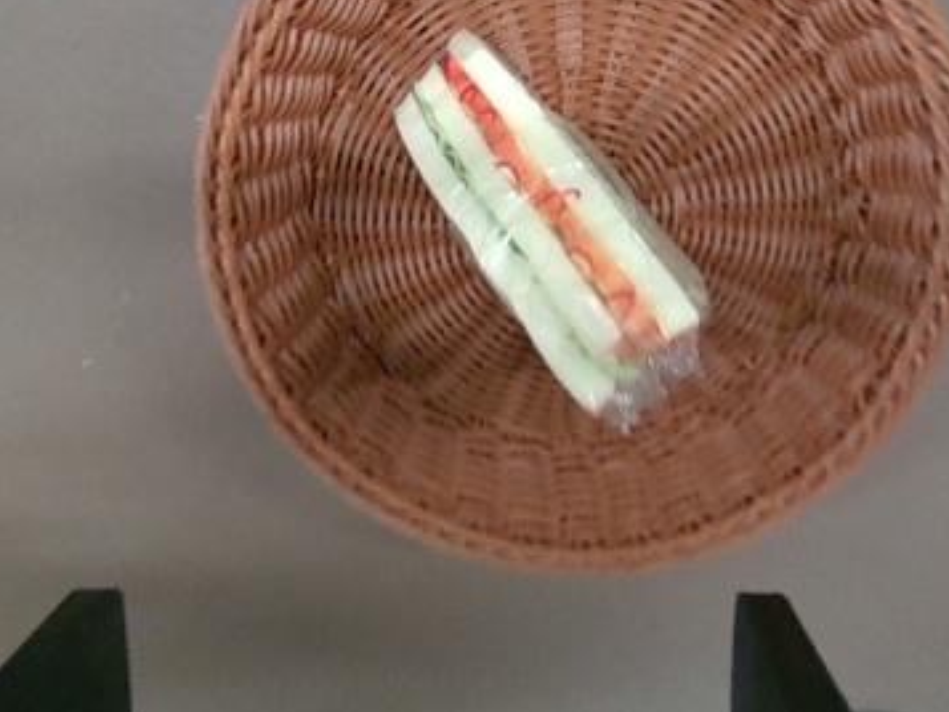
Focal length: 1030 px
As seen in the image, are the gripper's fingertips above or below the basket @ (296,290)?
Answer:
below
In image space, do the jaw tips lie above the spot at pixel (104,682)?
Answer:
yes
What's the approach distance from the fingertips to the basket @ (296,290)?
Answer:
26.3 centimetres
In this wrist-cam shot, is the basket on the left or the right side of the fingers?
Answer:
left
